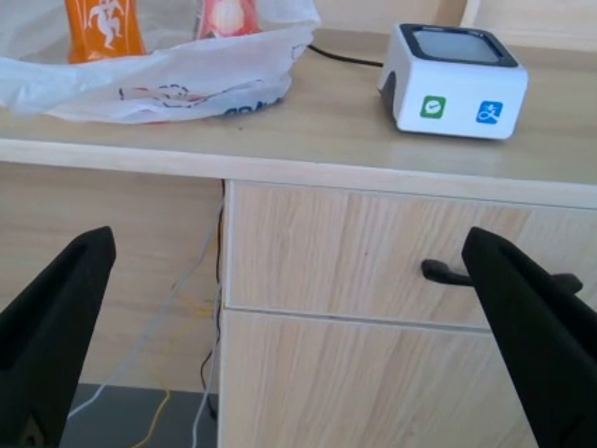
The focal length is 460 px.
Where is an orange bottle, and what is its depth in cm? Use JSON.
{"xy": [106, 36], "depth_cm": 37.4}
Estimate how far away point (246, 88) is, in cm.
38.3
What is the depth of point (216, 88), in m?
0.366
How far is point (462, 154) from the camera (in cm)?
35.4
